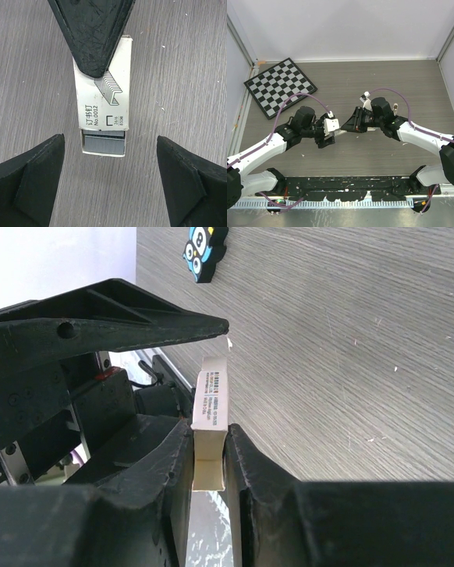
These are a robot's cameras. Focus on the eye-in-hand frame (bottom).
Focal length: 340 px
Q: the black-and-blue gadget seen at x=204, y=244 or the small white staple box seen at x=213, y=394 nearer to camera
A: Between the small white staple box seen at x=213, y=394 and the black-and-blue gadget seen at x=204, y=244, the nearer to the camera turns out to be the small white staple box.
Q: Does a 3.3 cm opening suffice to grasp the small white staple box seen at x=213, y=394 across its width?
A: yes
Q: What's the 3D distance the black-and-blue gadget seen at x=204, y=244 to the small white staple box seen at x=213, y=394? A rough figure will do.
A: The segment joining the black-and-blue gadget seen at x=204, y=244 and the small white staple box seen at x=213, y=394 has a length of 26 cm.
